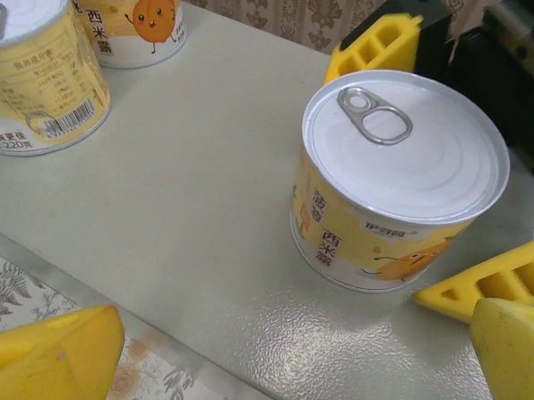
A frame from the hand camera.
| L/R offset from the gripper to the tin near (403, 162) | Right by 1.5 inches. |
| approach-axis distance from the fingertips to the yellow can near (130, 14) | 6.2 inches. |
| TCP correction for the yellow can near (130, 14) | Left by 3.8 inches / up by 3.0 inches. |
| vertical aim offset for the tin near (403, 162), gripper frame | Up by 1.1 inches. |
